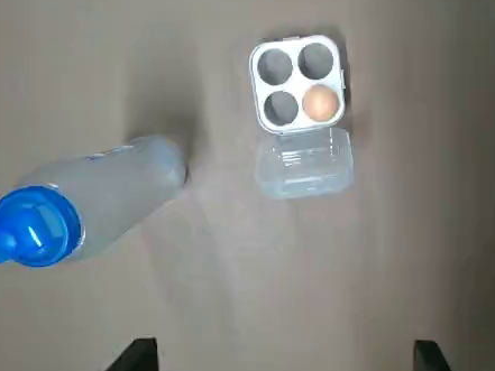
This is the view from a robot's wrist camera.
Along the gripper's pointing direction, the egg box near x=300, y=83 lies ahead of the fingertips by 36.3 cm.
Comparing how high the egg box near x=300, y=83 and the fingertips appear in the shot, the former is higher.
